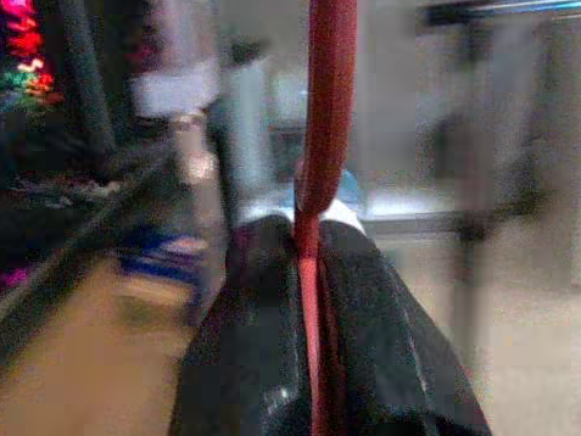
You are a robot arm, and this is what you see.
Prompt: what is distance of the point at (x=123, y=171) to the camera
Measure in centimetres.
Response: about 79.7 centimetres

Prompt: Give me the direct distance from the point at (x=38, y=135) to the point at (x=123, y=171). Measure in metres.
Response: about 0.139 metres

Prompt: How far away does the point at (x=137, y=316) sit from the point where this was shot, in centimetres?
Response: about 86.6 centimetres

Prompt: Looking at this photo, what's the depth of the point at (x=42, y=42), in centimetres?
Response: about 72.7 centimetres

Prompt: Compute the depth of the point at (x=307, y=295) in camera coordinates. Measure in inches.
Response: about 3.0 inches

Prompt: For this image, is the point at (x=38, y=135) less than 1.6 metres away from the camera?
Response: yes

